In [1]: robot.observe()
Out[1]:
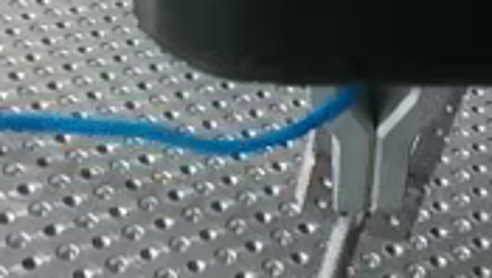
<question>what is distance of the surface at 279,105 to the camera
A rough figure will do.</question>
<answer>Somewhere near 46 cm.</answer>
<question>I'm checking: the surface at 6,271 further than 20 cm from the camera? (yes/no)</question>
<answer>Yes.</answer>
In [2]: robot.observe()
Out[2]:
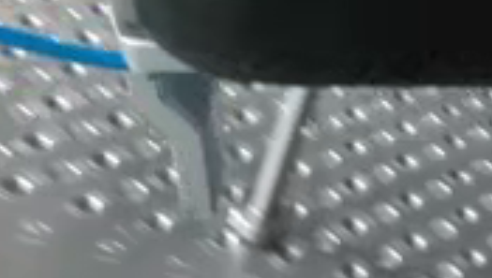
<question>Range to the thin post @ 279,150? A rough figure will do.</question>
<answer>Close to 24 cm.</answer>
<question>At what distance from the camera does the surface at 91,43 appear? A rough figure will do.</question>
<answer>Estimated at 31 cm.</answer>
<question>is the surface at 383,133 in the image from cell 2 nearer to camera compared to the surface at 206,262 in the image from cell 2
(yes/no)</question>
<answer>No.</answer>
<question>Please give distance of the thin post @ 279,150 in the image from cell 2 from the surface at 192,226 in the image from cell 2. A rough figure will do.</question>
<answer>About 4 cm.</answer>
